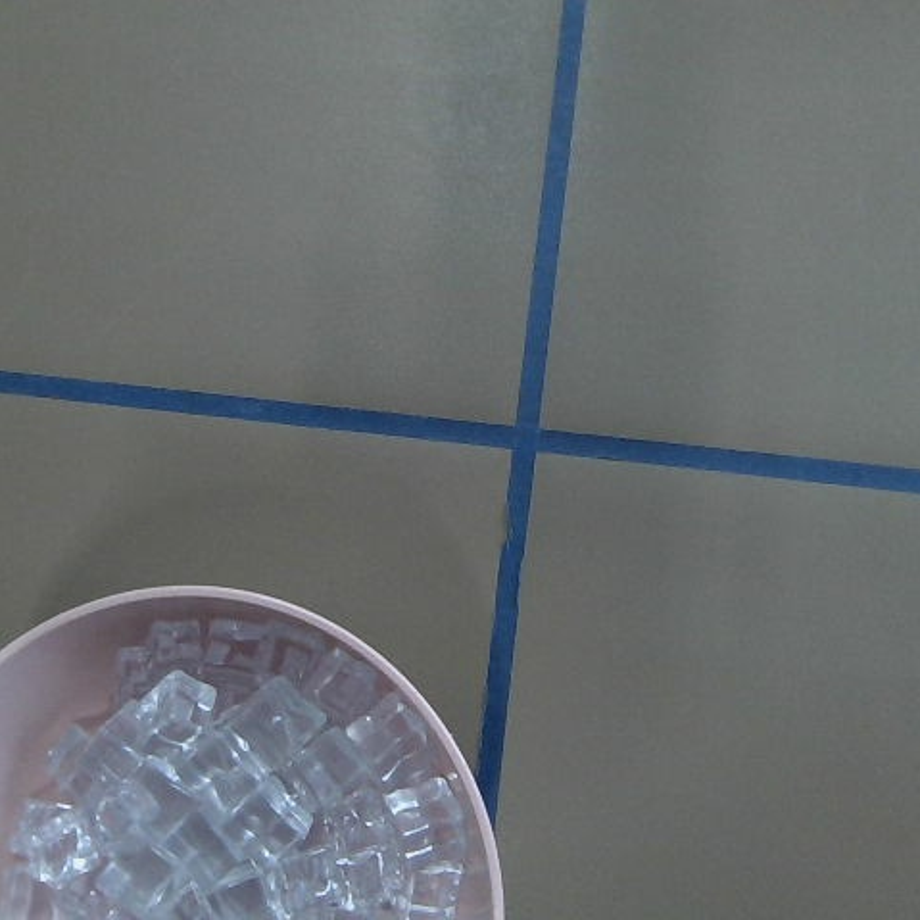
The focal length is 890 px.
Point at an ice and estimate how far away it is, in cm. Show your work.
Position in the image: (54, 842)
Edge pixels: (25, 861), (83, 817)
Span in the image = √((83 − 25)² + (861 − 817)²) = 73 px
Real span ≈ 2.5 cm
Depth = focal length × real span ÷ span in the image = 890 × 2.5 ÷ 73 = 30.5 cm
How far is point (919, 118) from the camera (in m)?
0.38
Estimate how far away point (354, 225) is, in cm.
39.6
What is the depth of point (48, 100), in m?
0.41
